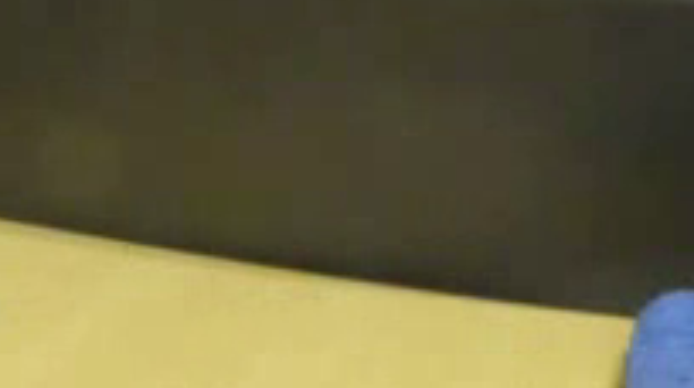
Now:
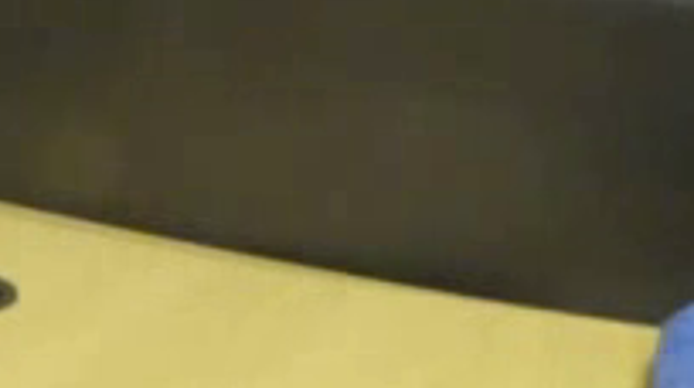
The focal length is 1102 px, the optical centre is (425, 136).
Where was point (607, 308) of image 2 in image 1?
[581, 300]
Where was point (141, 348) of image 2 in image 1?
[116, 354]
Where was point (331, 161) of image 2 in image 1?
[301, 162]
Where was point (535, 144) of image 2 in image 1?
[503, 139]
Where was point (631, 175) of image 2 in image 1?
[600, 166]
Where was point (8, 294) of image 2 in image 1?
out of view
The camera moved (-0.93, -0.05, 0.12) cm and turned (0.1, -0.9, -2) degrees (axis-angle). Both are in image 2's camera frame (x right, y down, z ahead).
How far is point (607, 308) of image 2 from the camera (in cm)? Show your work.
Same point in image 1: (581, 300)
Lens distortion: too large to triangulate
Depth ≈ 67.7 cm
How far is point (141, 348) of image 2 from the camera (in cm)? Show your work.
Same point in image 1: (116, 354)
Lens distortion: too large to triangulate
Depth ≈ 53.2 cm
